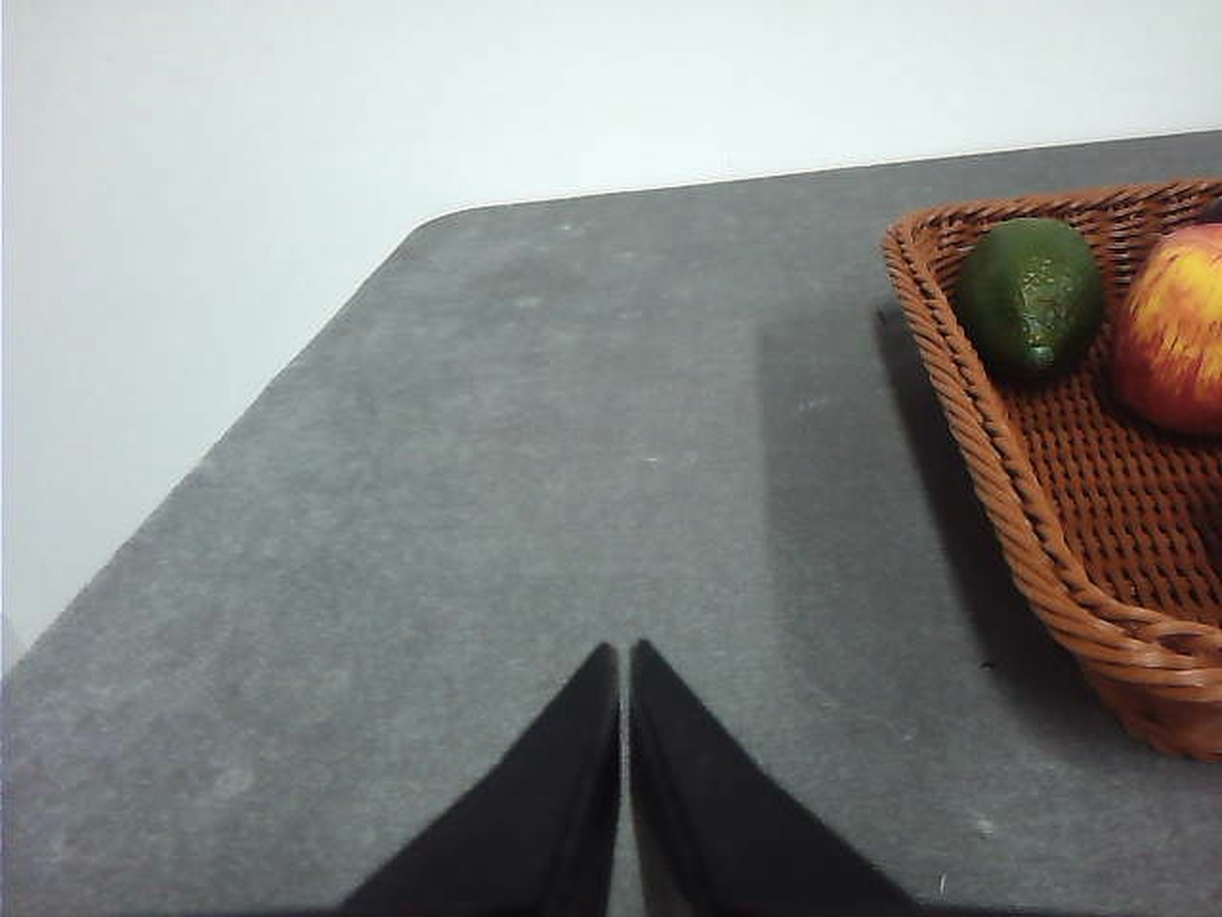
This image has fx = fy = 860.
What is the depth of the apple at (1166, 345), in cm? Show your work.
Real size: about 6.6 cm
Opposite edges: (1166, 235), (1166, 426)
Apparent size = 426 - 235 = 191 px
Distance = focal length * real size / apparent size = 860 * 6.6 / 191 = 29.7 cm
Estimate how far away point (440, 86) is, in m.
0.674
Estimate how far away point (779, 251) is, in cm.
55.8
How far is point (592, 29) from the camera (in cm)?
64.2
